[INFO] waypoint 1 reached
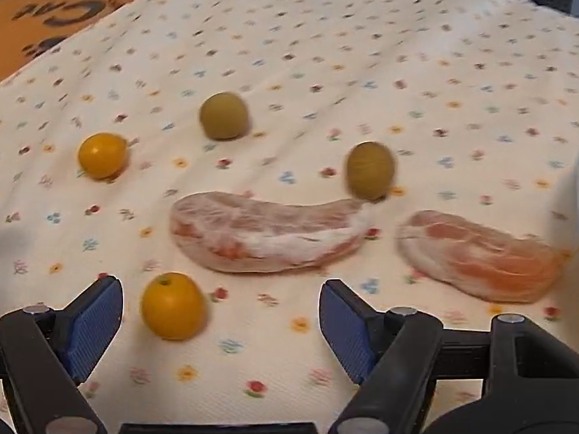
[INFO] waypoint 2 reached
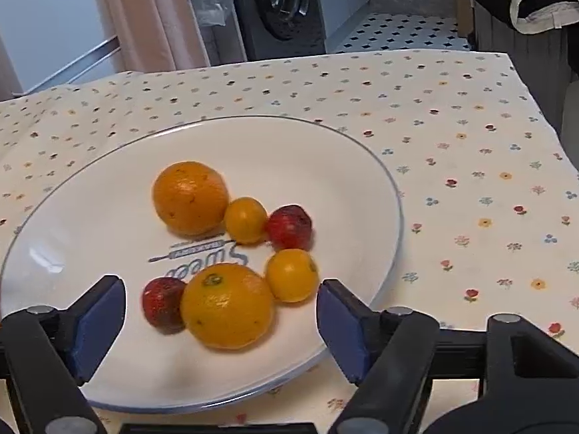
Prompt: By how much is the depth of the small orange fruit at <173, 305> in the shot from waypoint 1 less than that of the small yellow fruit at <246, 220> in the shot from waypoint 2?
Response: 7.9 cm

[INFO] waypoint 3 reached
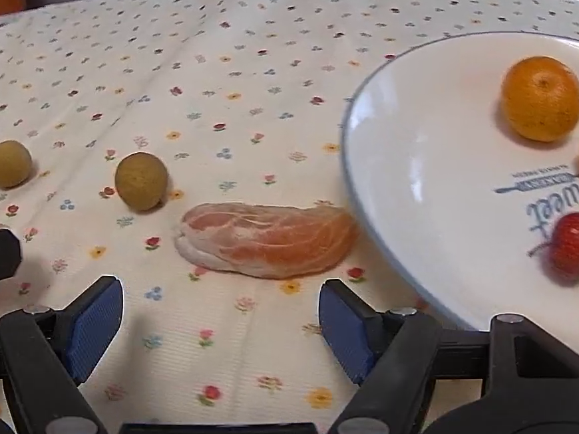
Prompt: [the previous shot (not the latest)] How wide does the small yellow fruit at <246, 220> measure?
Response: about 2.3 cm

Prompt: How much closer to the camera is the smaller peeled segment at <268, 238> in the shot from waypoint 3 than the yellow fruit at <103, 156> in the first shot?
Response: 8.1 cm

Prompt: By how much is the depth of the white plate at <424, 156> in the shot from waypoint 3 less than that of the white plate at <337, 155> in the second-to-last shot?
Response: 6.1 cm

